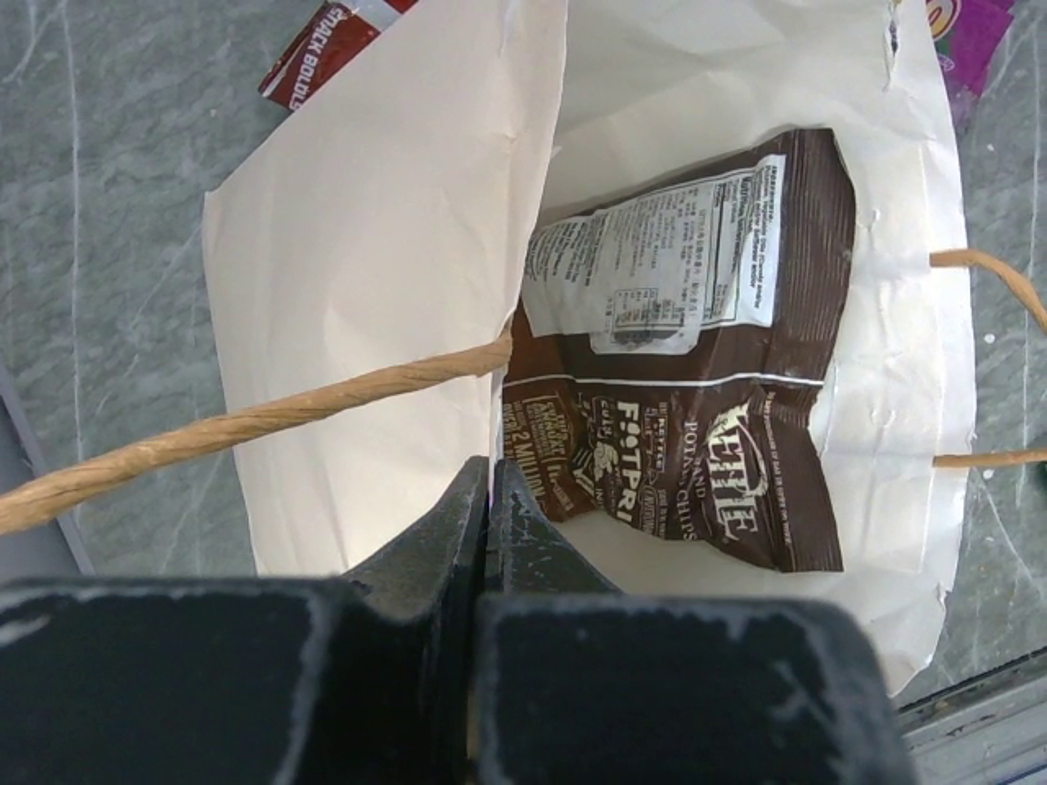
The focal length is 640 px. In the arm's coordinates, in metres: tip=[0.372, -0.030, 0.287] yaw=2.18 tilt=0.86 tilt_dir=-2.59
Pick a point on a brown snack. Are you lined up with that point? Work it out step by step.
Brown snack: at (648, 429)
Where the gripper would land if lowered vertically: (504, 419)
Offset right in the picture ≈ 0.054 m
Offset up in the picture ≈ 0.004 m
Picture right, in the arm's axes = (cos(yaw), sin(yaw)) = (cos(2.18), sin(2.18)) = (-0.572, 0.820)
Picture up, in the arm's axes = (-sin(yaw), cos(yaw)) = (-0.820, -0.572)
Move = offset right × picture right + offset up × picture up = 0.054 × (-0.572, 0.820) + 0.004 × (-0.820, -0.572) = (-0.034, 0.042) m
Goal = tip + move = (0.372, -0.030) + (-0.034, 0.042) = (0.338, 0.012) m
Length of the move = √((-0.034)² + 0.042²) = 0.054 m
Lined up (within 0.02 m)? 0.054 ≥ 0.02, so no
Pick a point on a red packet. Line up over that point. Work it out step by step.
Red packet: at (339, 31)
Where the gripper would land if lowered vertically: (504, 419)
Offset right in the picture ≈ -0.098 m
Offset up in the picture ≈ 0.228 m
Picture right, in the arm's axes = (cos(yaw), sin(yaw)) = (cos(2.18), sin(2.18)) = (-0.572, 0.820)
Picture up, in the arm's axes = (-sin(yaw), cos(yaw)) = (-0.820, -0.572)
Move = offset right × picture right + offset up × picture up = -0.098 × (-0.572, 0.820) + 0.228 × (-0.820, -0.572) = (-0.131, -0.211) m
Goal = tip + move = (0.372, -0.030) + (-0.131, -0.211) = (0.241, -0.241) m
Length of the move = √((-0.131)² + (-0.211)²) = 0.248 m
Lined up before moving (within 0.02 m)? 0.248 ≥ 0.02, so no
